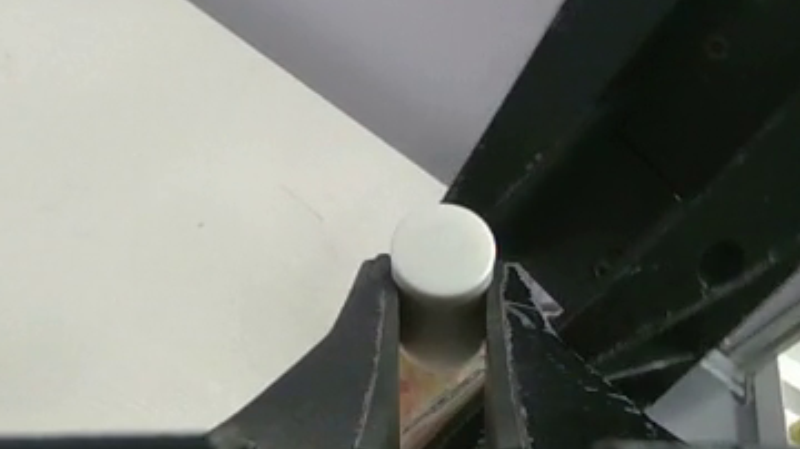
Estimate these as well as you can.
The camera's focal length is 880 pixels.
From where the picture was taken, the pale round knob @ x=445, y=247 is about 13.0 cm away.
